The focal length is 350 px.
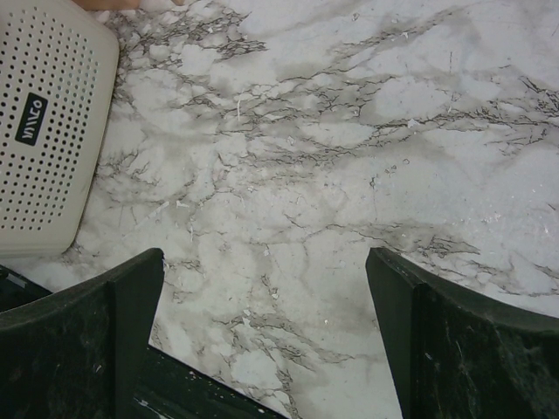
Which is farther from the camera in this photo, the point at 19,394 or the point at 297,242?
the point at 297,242

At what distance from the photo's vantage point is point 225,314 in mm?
382

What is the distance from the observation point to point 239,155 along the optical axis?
1.301 ft

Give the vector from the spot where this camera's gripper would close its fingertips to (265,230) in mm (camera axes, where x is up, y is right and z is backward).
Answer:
(-2, -10, -224)

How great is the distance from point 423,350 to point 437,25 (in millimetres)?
335

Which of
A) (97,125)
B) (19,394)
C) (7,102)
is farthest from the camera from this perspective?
(97,125)

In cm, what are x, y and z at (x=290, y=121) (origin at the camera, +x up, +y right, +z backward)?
(9.8, 1.0, -37.6)

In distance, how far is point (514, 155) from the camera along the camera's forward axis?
0.290 meters

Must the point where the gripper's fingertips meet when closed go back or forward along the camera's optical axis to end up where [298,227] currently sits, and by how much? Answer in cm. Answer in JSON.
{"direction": "forward", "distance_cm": 21.0}

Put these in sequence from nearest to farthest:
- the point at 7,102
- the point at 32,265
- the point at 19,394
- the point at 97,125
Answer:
1. the point at 19,394
2. the point at 7,102
3. the point at 97,125
4. the point at 32,265

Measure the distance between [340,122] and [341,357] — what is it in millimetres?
233

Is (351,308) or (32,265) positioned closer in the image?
(351,308)

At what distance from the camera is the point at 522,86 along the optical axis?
292 millimetres

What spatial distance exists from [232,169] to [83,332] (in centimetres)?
32.1

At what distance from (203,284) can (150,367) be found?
0.420 feet

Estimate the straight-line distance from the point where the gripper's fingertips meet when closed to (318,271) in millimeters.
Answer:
206

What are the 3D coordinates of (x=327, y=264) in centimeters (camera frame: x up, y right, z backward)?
(-5.3, 4.6, -34.3)

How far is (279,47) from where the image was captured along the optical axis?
1.284 feet

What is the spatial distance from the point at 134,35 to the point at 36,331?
527 millimetres

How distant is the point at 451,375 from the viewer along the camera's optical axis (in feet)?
0.260

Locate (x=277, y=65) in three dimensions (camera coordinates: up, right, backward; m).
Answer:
(0.165, -0.004, -0.390)

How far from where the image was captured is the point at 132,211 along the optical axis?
1.485ft

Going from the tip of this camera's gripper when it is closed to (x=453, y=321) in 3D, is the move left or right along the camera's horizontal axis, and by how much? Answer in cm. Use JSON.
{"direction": "right", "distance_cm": 4.6}

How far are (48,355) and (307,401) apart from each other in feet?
1.036

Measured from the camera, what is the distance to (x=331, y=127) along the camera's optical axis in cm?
35.7

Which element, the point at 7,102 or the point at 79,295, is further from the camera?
the point at 7,102

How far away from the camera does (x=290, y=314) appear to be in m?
0.352
